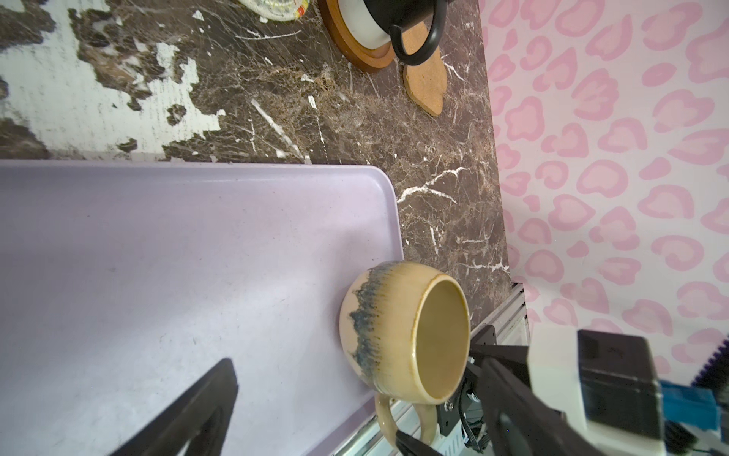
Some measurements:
[INFO] in-hand camera vertical offset from the gripper axis to the brown wooden coaster near (370, 60): Up: 11.5 cm.
[INFO] offset from gripper axis to the black mug near (378, 21): Right: 2.6 cm, up: 14.3 cm.
[INFO] lateral correction for the brown wooden coaster near (370, 60): Right.
[INFO] fingertips to the black mug near (378, 21) along approach axis: 23.8 cm.
[INFO] forward end effector travel left to the brown wooden coaster near (370, 60): 26.4 cm.
